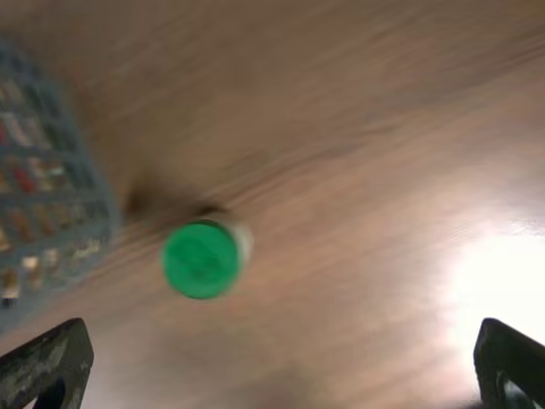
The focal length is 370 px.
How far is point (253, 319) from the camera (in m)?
0.398
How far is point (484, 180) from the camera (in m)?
0.375
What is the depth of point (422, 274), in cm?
38.7
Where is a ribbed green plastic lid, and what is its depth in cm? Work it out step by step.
Location: (201, 257)
Edge pixels: (164, 259), (240, 259)
Span in pixels = 240 - 164 = 76 px
Real span ≈ 6.4 cm
Distance = focal length * real span / span in pixels = 370 * 6.4 / 76 = 31.2 cm
